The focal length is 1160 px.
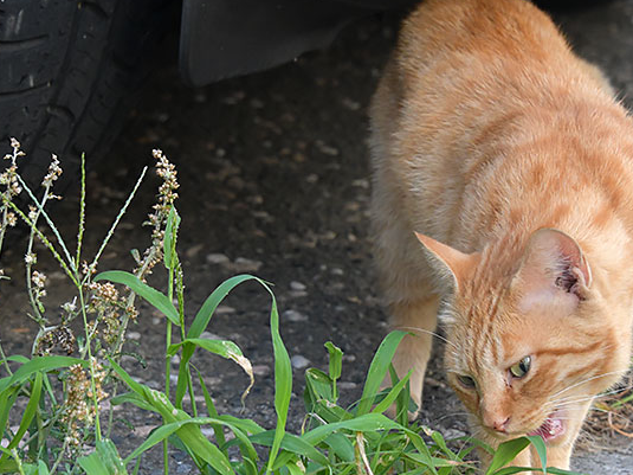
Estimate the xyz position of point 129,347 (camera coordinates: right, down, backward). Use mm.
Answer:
(-459, 271, -2856)

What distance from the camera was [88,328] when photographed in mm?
2002

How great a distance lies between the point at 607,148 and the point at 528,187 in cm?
26

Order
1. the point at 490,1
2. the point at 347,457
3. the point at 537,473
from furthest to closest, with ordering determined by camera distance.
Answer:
the point at 490,1
the point at 537,473
the point at 347,457

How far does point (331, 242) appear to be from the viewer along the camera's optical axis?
353cm

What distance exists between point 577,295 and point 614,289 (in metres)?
0.16

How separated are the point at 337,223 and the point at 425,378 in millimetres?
813

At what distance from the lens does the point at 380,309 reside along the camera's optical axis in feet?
10.6

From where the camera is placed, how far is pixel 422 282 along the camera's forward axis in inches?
110

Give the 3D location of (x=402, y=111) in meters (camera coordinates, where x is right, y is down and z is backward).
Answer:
(0.22, -0.31, -2.90)

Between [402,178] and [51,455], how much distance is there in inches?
43.8

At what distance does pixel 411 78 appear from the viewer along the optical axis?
291 cm

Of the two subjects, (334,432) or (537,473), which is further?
(537,473)

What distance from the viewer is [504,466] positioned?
7.03ft

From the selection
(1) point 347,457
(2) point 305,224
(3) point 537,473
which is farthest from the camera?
(2) point 305,224

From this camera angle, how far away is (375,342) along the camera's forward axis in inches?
120

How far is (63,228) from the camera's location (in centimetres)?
348

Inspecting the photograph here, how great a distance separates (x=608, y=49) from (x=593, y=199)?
275 cm

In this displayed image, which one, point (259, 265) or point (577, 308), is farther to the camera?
point (259, 265)

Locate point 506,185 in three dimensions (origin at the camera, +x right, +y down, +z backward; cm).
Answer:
(40, -11, -244)

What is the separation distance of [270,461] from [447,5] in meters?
1.46

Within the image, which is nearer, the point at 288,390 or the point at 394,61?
the point at 288,390

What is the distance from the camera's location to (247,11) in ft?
8.20
